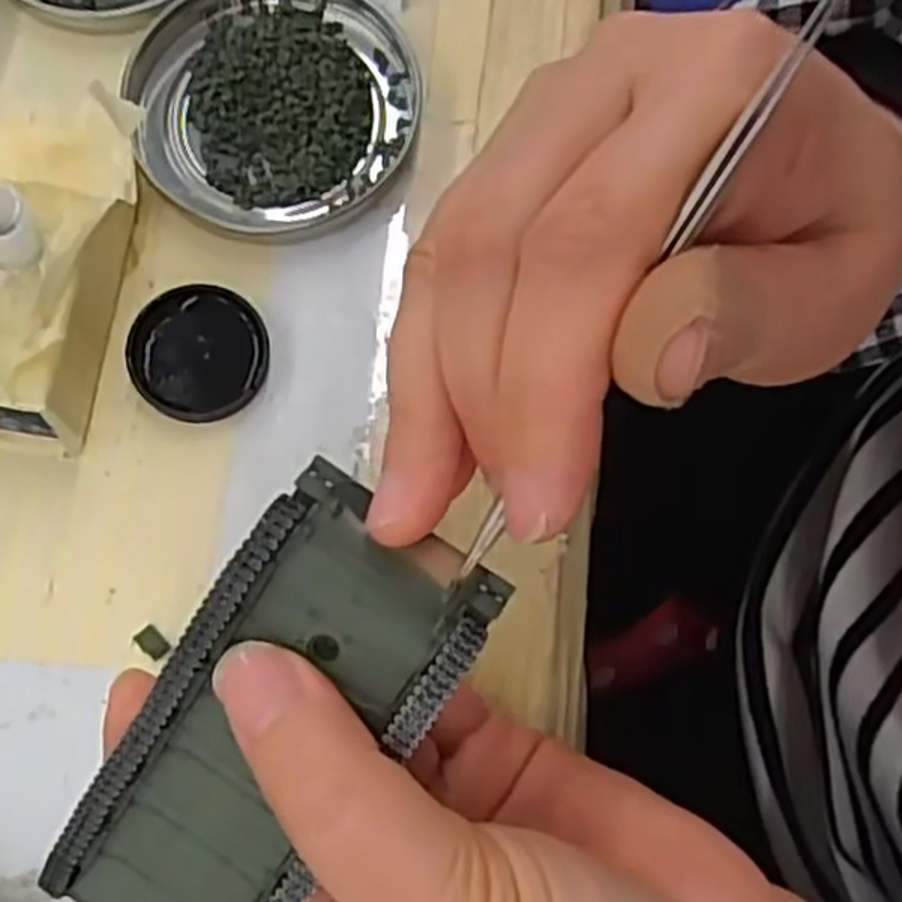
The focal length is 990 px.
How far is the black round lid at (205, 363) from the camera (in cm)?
25.8
